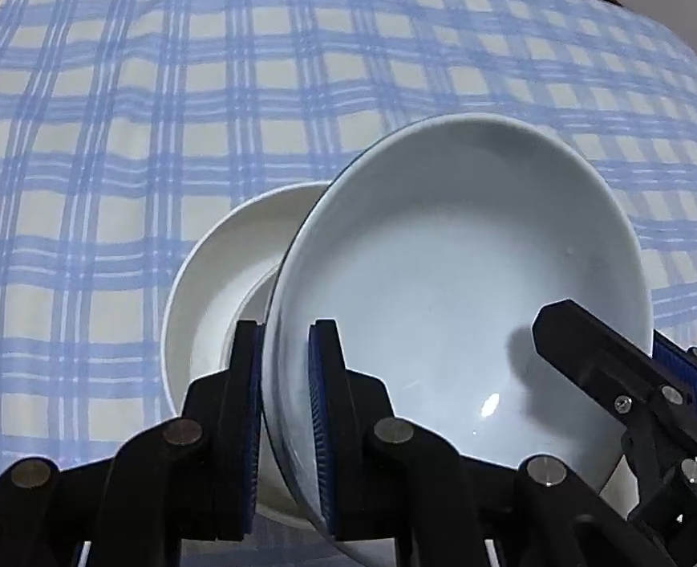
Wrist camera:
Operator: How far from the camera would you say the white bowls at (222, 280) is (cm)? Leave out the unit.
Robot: 21.0
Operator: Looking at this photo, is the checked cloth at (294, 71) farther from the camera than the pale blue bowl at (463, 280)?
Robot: Yes
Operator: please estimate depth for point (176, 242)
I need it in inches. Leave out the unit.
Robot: 10.1
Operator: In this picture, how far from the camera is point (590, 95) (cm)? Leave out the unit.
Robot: 39.1
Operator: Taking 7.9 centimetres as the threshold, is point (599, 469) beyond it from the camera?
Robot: Yes
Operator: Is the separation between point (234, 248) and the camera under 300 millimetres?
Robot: Yes
